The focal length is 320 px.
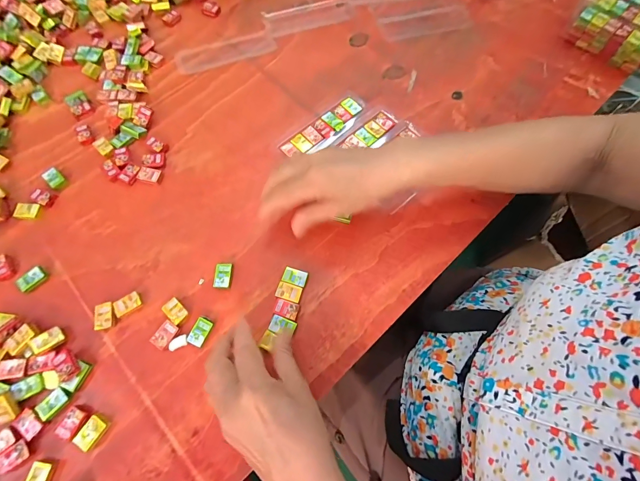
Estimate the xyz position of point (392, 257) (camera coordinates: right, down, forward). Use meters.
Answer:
(0.081, 0.019, 0.352)

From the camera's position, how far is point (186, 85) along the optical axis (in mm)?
427

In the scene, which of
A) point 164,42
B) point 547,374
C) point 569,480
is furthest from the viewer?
point 164,42

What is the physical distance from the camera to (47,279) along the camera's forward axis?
336 millimetres

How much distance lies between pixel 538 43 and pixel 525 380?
1.567 ft

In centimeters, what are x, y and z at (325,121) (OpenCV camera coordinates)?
(0.7, -15.0, 40.4)

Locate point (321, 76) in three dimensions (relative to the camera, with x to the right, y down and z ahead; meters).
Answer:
(0.003, -0.231, 0.448)

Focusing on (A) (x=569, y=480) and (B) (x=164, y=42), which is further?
(B) (x=164, y=42)

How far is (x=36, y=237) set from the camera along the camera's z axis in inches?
13.87

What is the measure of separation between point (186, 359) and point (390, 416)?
0.226m

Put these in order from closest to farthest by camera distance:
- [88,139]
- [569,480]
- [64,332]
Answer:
[569,480] < [64,332] < [88,139]

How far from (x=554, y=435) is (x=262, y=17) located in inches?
22.88

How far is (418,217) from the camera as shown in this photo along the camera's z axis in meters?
0.367

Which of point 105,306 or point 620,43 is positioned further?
point 620,43

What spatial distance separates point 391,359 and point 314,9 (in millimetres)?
507

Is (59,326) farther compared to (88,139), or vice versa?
(88,139)

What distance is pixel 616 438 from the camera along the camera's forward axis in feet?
0.578

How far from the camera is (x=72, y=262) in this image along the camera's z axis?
34.4 cm

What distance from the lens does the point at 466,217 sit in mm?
367

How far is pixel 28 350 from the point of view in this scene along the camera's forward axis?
0.992 feet

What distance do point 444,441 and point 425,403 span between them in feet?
0.114

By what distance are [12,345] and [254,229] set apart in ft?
0.821

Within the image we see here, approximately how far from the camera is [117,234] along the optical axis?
35.7 cm
